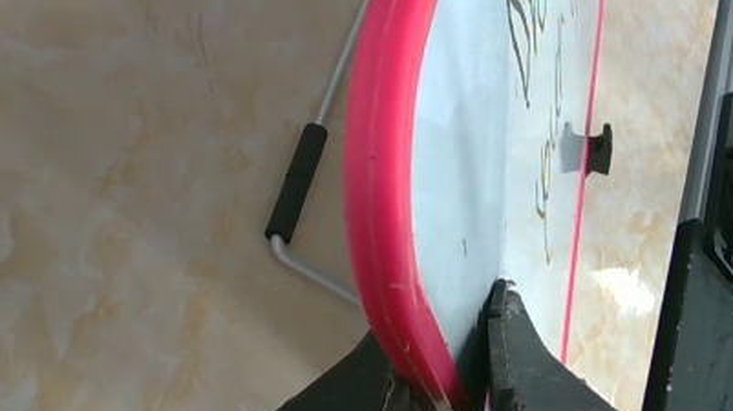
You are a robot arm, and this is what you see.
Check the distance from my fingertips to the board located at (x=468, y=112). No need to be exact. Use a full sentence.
Right now, the board located at (x=468, y=112) is 5 cm from the gripper tips.
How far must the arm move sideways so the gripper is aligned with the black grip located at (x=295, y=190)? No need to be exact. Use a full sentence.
The left-right offset of the black grip located at (x=295, y=190) with respect to the end effector is 6 cm left.
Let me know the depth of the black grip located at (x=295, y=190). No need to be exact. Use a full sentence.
The image puts the black grip located at (x=295, y=190) at a depth of 27 cm.
